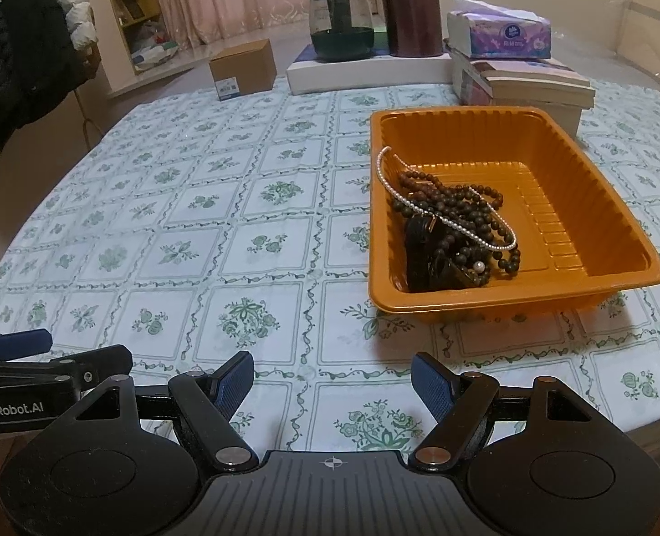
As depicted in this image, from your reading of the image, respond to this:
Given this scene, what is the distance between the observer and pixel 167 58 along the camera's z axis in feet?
5.289

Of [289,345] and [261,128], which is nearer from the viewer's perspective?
[289,345]

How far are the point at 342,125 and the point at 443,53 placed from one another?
30.1cm

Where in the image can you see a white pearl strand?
(381, 175)

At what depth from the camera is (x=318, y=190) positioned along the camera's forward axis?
363 millimetres

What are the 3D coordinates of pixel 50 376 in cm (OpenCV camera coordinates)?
(-11.7, 4.4, 10.1)

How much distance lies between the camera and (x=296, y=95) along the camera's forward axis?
60.5 centimetres

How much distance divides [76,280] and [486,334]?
0.427 meters

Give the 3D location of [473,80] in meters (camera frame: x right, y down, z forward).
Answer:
(0.205, -0.271, 0.405)

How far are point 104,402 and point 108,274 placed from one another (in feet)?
1.044

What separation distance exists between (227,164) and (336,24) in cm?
37.0

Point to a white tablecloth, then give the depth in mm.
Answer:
(224,216), 359 mm

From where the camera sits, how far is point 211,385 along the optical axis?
91mm

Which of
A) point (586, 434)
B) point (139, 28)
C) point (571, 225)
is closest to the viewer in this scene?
point (586, 434)

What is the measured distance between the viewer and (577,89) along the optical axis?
0.310 meters

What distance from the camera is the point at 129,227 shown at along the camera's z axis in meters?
0.376

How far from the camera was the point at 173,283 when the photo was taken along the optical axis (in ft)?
0.981

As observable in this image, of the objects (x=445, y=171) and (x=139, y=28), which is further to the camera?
(x=139, y=28)

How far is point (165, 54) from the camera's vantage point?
155.8 cm

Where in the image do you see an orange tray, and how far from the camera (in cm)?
(607,216), 20.3 cm
